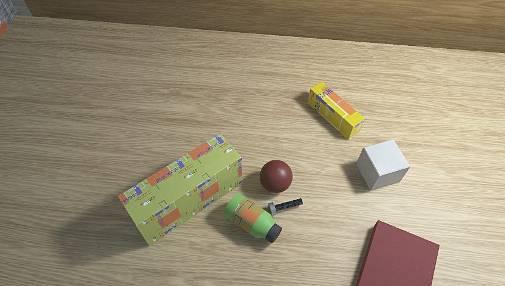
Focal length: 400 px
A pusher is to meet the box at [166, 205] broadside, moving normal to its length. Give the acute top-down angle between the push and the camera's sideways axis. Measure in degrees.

52

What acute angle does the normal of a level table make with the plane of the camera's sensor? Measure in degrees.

57

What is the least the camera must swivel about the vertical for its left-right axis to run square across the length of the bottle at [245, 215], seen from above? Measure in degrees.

54

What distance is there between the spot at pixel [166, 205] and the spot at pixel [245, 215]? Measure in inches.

5.0

